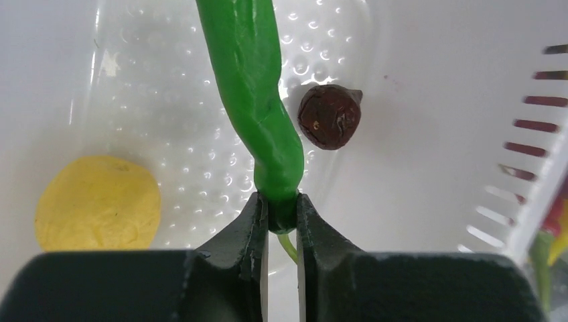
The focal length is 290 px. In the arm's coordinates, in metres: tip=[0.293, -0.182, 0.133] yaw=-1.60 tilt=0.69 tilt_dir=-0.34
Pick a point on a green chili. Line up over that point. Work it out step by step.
Green chili: at (237, 20)
Going straight down, the gripper lands at: (283, 200)
Gap right in the picture ≈ -0.024 m
Gap up in the picture ≈ 0.075 m
Picture right, in the arm's axes = (cos(yaw), sin(yaw)) = (cos(-1.60), sin(-1.60)) = (-0.029, -1.000)
Picture up, in the arm's axes = (-sin(yaw), cos(yaw)) = (1.000, -0.029)
Move = gap right * picture right + gap up * picture up = -0.024 * (-0.029, -1.000) + 0.075 * (1.000, -0.029) = (0.076, 0.022) m
Goal = tip + move = (0.293, -0.182) + (0.076, 0.022) = (0.369, -0.160) m
Length of the move = sqrt(0.076^2 + 0.022^2) = 0.079 m
Lined up already (within 0.02 m)? 0.079 >= 0.02, so no
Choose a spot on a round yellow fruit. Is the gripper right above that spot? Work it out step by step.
Round yellow fruit: at (97, 212)
Going straight down, the gripper lands at: (283, 200)
Gap right in the picture ≈ -0.104 m
Gap up in the picture ≈ -0.017 m
Picture right, in the arm's axes = (cos(yaw), sin(yaw)) = (cos(-1.60), sin(-1.60)) = (-0.029, -1.000)
Picture up, in the arm's axes = (-sin(yaw), cos(yaw)) = (1.000, -0.029)
Move = gap right * picture right + gap up * picture up = -0.104 * (-0.029, -1.000) + (-0.017) * (1.000, -0.029) = (-0.014, 0.104) m
Goal = tip + move = (0.293, -0.182) + (-0.014, 0.104) = (0.279, -0.078) m
Length of the move = sqrt((-0.014)^2 + 0.104^2) = 0.105 m
Lined up (within 0.02 m)? 0.105 >= 0.02, so no
